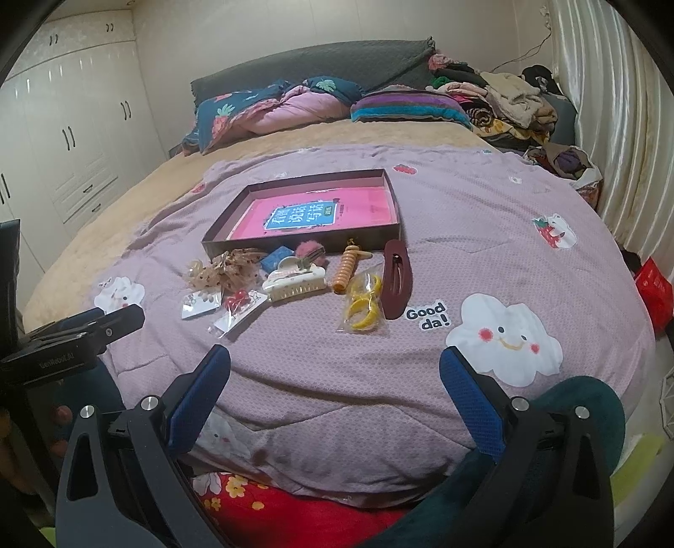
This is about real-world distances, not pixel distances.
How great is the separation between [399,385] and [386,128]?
1.106 m

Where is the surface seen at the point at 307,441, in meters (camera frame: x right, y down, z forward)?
(-0.027, 0.163, 0.217)

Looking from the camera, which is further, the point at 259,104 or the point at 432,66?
the point at 432,66

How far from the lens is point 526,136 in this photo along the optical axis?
3.959 ft

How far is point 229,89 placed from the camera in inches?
67.70

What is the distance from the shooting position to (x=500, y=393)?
0.235 feet

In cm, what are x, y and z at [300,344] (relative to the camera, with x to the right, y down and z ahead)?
(-3.6, 7.0, 26.2)

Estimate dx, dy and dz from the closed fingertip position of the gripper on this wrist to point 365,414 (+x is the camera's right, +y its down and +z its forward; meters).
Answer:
(0.027, 0.091, 0.086)

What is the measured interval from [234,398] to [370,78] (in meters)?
2.249

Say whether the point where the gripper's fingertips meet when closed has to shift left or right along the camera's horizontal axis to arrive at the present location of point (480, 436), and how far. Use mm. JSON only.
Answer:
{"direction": "right", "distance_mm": 52}

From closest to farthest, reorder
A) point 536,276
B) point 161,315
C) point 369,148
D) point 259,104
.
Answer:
1. point 536,276
2. point 161,315
3. point 369,148
4. point 259,104

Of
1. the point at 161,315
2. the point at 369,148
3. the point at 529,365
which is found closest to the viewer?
the point at 529,365

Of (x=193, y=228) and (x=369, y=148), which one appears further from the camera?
(x=369, y=148)

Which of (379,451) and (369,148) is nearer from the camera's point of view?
(379,451)

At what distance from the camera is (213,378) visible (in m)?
0.096

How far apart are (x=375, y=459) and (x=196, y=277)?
32.4 centimetres

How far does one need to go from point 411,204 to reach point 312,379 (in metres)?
0.341

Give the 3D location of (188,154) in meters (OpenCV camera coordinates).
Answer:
(-1.000, -0.836, 1.419)

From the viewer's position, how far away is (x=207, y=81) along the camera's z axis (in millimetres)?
1681

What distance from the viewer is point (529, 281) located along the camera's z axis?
0.271 m

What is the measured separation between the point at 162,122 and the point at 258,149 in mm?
2248

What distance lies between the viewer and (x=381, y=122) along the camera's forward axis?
3.672 feet

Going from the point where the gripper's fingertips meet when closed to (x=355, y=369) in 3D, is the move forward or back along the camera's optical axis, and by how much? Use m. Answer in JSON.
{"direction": "forward", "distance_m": 0.104}

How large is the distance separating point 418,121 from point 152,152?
2745 mm

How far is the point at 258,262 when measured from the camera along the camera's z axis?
1.169ft

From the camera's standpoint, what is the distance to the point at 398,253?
1.053ft

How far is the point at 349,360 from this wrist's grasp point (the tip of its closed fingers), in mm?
120
